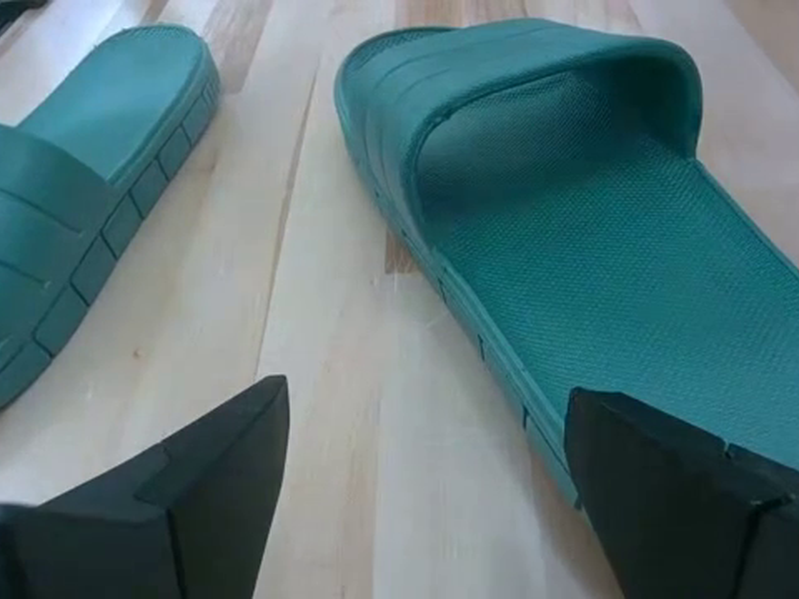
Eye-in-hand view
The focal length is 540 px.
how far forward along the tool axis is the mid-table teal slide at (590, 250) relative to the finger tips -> The mid-table teal slide at (590, 250) is 67 mm ahead.
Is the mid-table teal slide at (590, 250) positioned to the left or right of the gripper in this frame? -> Easy: right.
